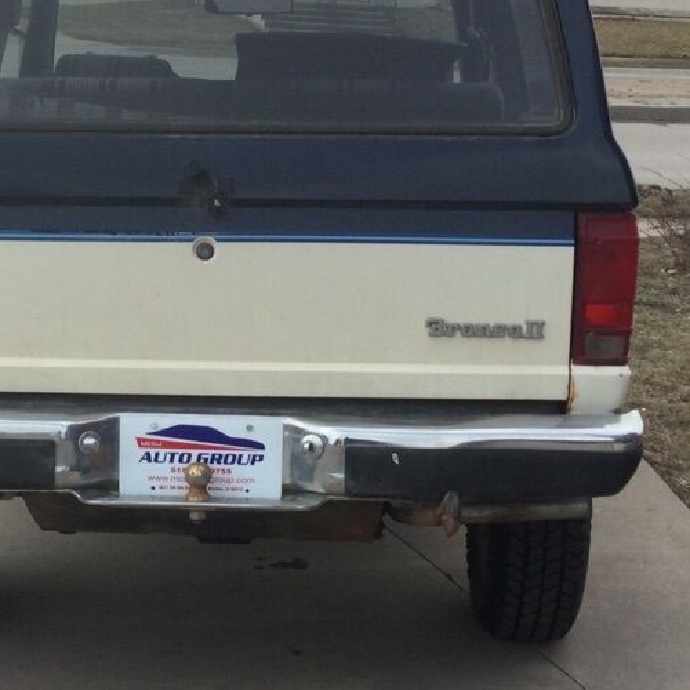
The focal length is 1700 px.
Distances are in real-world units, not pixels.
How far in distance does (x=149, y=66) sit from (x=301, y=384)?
0.86m

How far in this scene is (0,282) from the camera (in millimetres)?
3779

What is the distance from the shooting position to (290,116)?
12.7 feet

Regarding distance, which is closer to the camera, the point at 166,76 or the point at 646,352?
the point at 166,76

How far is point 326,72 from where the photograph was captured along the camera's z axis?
3946 mm

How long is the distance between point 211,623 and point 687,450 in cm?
252

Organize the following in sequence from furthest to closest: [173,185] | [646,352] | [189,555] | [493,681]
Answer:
[646,352] → [189,555] → [493,681] → [173,185]

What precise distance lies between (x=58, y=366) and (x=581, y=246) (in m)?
1.20

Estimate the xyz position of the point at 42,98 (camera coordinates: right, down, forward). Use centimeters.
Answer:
(-70, -57, 389)

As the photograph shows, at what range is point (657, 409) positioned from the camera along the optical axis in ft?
23.7

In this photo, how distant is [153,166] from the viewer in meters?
3.74

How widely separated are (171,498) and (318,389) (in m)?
0.41

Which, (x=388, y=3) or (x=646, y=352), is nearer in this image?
(x=388, y=3)

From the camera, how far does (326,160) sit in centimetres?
377

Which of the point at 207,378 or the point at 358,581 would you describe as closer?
the point at 207,378

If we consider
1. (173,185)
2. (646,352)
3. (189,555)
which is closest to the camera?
(173,185)

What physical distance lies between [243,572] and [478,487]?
65.3 inches

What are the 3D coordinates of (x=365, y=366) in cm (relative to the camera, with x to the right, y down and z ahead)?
(4, 5, 384)

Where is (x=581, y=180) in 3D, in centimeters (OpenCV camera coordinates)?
(52, -36, 378)

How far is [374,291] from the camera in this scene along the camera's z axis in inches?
150

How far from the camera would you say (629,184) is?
378 centimetres

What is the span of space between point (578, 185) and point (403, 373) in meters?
0.57

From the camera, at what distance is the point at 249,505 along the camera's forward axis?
379cm
